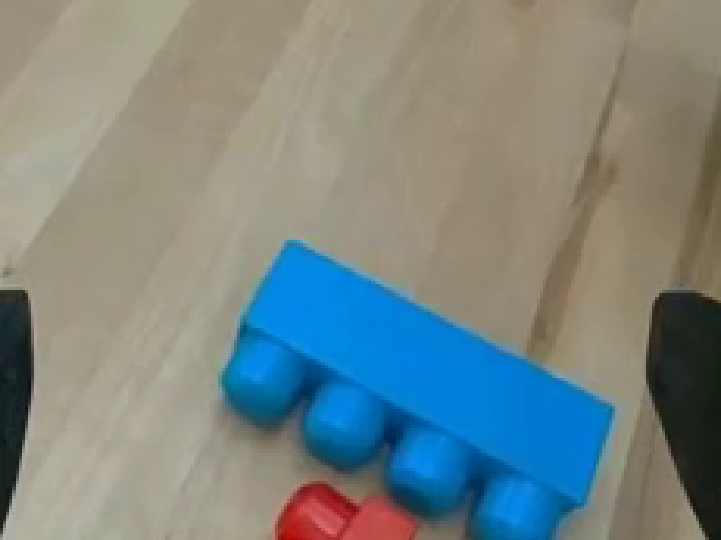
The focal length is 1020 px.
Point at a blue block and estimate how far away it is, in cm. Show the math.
Location: (494, 429)
Endpoints: (243, 318), (586, 497)
Span in the image = sqrt((586 - 243)^2 + (497 - 318)^2) = 387 px
Real span ≈ 12.9 cm
Distance from the camera = focal length * real span / span in the image = 1020 * 12.9 / 387 = 34.0 cm
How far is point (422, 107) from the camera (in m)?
0.452
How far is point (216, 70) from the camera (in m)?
0.452
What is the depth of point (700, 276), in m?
0.421
